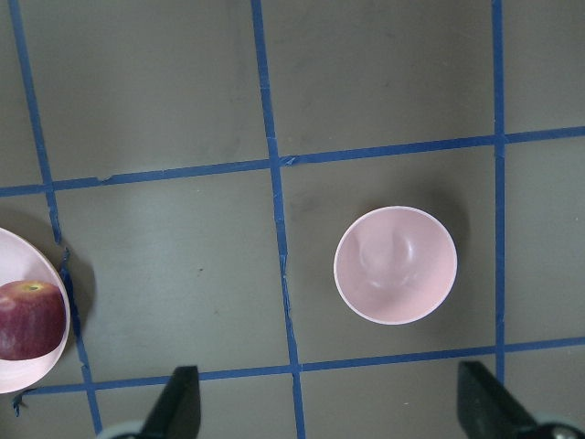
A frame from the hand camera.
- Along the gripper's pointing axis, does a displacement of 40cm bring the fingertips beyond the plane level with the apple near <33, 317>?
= Yes.
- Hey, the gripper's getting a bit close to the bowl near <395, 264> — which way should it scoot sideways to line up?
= right
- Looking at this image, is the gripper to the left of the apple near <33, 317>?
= No.
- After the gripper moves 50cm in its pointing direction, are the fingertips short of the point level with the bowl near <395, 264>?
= No.
